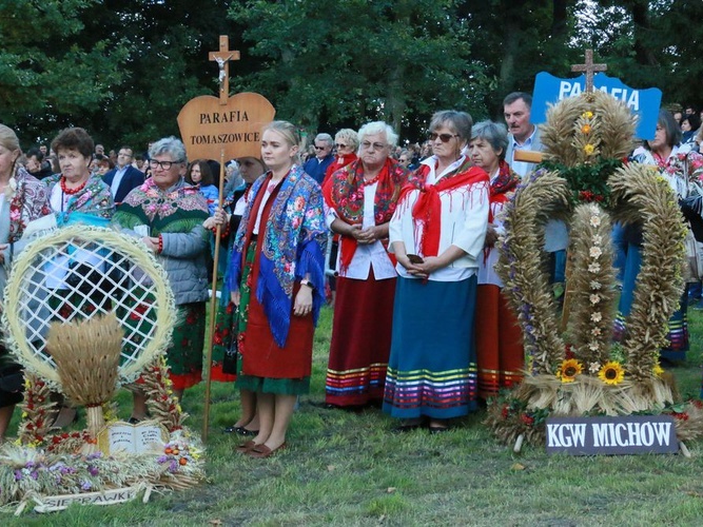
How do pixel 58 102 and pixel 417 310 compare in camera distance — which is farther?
pixel 58 102

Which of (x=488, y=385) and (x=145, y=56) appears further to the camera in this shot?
(x=145, y=56)

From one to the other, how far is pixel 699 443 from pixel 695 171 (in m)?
2.47

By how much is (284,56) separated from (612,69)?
8.15 m

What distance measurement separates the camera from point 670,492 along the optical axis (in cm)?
511

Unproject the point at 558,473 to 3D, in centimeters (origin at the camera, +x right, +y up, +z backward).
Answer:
(108, -110, -550)

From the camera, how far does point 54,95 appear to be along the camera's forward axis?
20457 millimetres

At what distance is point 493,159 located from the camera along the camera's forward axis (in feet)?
23.0

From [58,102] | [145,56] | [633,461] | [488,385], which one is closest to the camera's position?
[633,461]

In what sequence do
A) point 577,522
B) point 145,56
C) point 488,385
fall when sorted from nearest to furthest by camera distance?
point 577,522 → point 488,385 → point 145,56

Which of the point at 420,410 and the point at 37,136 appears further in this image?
the point at 37,136

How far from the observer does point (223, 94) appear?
21.3 ft

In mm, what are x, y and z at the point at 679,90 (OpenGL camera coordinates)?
(8166, 4319, -26203)

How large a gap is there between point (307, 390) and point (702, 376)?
301 centimetres

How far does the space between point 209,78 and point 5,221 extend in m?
23.3

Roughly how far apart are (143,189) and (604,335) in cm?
297

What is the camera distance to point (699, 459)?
5.76 metres

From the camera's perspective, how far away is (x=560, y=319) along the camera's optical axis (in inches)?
251

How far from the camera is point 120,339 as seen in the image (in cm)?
534

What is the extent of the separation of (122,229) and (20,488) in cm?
179

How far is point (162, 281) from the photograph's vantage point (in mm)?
5540

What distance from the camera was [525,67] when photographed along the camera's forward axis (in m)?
29.9

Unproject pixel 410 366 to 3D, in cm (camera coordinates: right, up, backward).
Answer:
(37, -65, -662)
